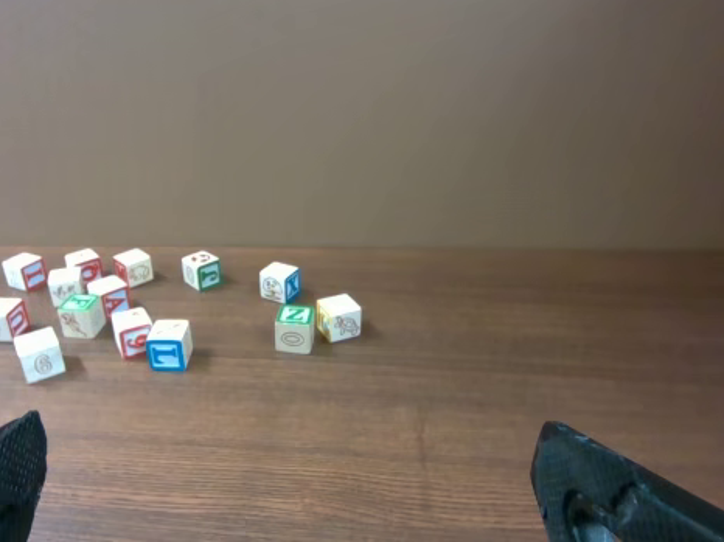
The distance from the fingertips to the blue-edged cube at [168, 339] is 0.330 m.
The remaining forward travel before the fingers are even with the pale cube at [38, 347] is 0.262 m.
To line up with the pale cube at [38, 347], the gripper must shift left.
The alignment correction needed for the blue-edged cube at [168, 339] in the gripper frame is 0.100 m left and 0.156 m down.
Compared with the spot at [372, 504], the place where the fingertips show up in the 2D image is higher.
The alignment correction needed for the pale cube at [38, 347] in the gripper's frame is 0.203 m left and 0.157 m down.
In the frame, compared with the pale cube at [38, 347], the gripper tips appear lower.
